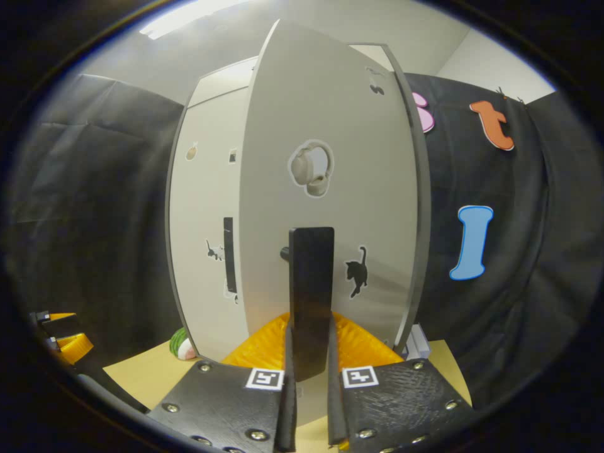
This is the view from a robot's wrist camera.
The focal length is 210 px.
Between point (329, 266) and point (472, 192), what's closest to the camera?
Between point (472, 192) and point (329, 266), the nearer to the camera turns out to be point (329, 266).
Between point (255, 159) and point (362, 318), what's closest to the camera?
Between point (362, 318) and point (255, 159), the nearer to the camera turns out to be point (255, 159).
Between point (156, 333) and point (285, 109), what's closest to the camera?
Between point (285, 109) and point (156, 333), the nearer to the camera turns out to be point (285, 109).
